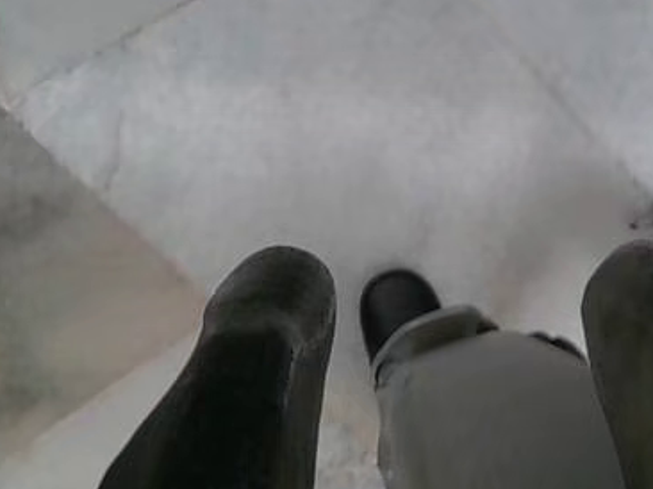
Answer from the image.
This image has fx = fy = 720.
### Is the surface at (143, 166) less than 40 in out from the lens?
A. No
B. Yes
B. Yes

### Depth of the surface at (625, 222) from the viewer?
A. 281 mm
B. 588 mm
B. 588 mm

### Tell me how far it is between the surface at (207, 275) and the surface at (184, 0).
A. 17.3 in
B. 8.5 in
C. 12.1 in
B. 8.5 in

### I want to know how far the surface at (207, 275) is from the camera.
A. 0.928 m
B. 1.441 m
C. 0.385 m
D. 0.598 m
D. 0.598 m

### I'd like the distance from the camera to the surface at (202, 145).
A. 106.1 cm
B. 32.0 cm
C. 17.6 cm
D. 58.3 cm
D. 58.3 cm

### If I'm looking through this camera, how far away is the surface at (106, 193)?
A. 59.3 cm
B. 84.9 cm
A. 59.3 cm

